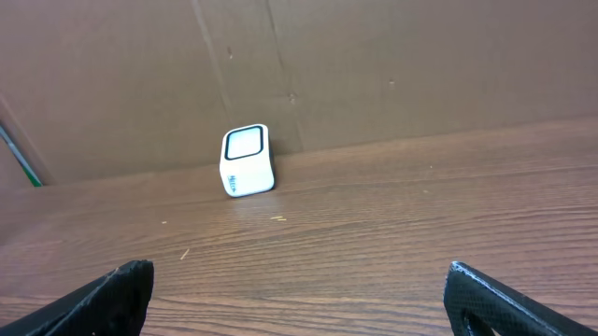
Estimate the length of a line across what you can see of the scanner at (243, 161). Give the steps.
Physical size ≈ 9.3 cm
Edges: (219, 165), (271, 157)
Size in pixels = √((271 - 219)² + (165 - 157)²) = 53 px
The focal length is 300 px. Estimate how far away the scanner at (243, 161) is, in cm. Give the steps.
Depth = focal length · physical size / size in pixels = 300 · 9.3 / 53 = 52.6 cm
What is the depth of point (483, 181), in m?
0.423
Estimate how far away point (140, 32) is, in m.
0.623
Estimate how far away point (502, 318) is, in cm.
6.9
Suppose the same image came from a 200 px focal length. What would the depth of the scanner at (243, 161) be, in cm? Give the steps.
Depth = focal length · physical size / size in pixels = 200 · 9.3 / 53 = 35.1 cm
